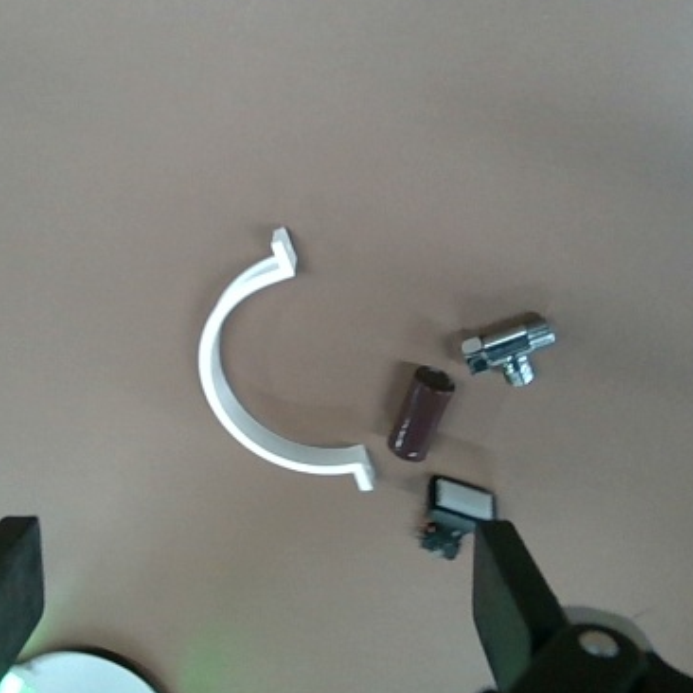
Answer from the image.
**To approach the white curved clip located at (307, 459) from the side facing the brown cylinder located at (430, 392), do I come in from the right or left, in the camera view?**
right

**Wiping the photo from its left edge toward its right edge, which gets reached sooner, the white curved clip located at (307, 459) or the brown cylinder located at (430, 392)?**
the white curved clip

